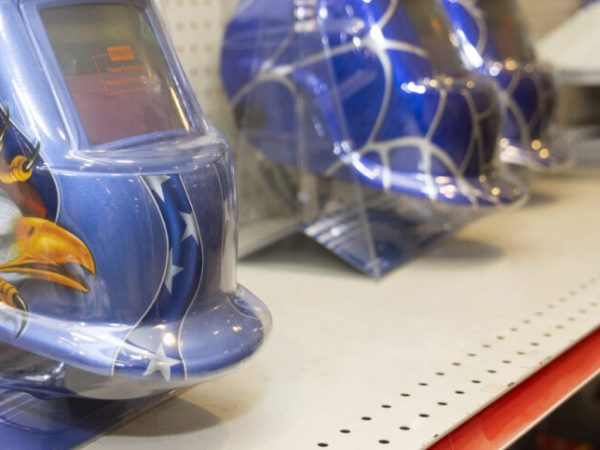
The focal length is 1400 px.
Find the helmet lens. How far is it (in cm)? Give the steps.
Position in the image: (115, 71)
Edge pixels: (69, 6), (156, 130)
Size in the image = √((156 - 69)² + (130 - 6)²) = 151 px
True size ≈ 9.8 cm
Distance from the camera = focal length · true size / size in the image = 1400 · 9.8 / 151 = 90.9 cm
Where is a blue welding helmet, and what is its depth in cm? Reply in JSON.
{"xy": [60, 165], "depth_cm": 85.3}
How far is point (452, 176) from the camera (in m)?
1.26
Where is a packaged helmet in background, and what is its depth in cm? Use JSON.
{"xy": [358, 95], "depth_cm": 128.6}
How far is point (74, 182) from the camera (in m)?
0.85
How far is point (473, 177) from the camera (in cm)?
127.9
